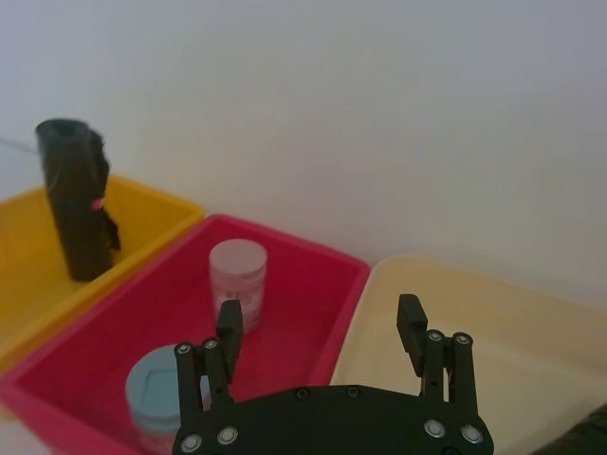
depth to the garbage bag located at <77, 199> = 0.335 m
depth to point <415, 234> = 0.441 m
depth to point <8, 280> = 0.377 m
depth to point <557, 146> = 0.349 m
depth to point <287, 226> = 0.499 m
